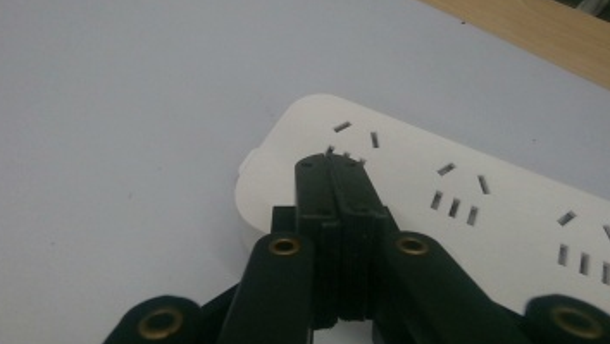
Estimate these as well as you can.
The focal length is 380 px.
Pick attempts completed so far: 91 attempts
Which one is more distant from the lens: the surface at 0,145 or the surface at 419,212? The surface at 0,145.
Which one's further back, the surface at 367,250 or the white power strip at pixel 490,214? The white power strip at pixel 490,214.
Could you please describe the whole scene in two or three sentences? A black gripper with its jaws together is positioned over a white power strip. The strip lies on a plain, pale grey surface, and a light wood-coloured area is visible in the top right corner.
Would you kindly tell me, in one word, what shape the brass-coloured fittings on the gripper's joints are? Round
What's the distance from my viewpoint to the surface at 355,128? Approximately 5.9 inches.
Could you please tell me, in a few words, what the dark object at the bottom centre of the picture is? A black gripper
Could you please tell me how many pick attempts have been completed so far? 91 attempts
